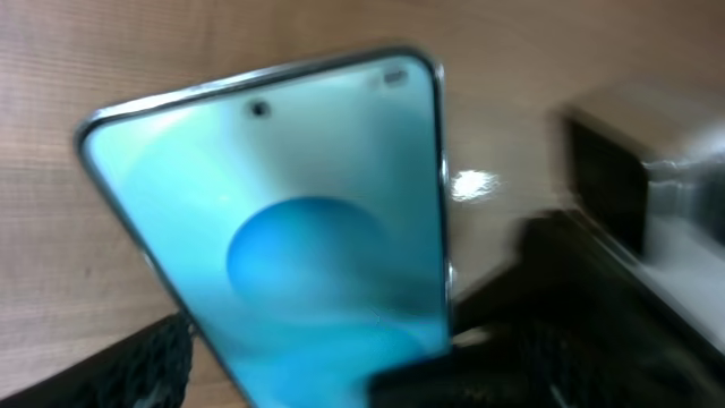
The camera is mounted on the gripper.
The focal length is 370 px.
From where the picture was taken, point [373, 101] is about 7.3 cm away.
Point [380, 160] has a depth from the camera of 7.9 cm.
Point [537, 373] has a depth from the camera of 9.1 cm.
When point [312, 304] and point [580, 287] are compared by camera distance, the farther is point [580, 287].
